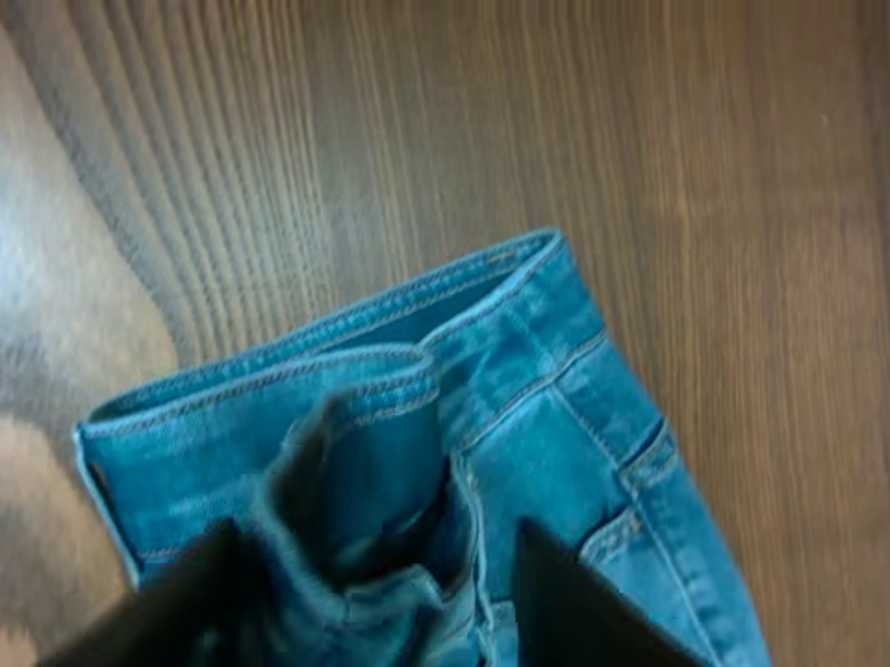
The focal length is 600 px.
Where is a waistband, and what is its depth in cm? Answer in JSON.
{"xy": [458, 339], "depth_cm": 19.1}
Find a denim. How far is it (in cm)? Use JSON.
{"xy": [486, 380], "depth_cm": 19.6}
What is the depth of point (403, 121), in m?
0.20
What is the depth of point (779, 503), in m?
0.24
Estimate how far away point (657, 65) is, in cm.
22.2
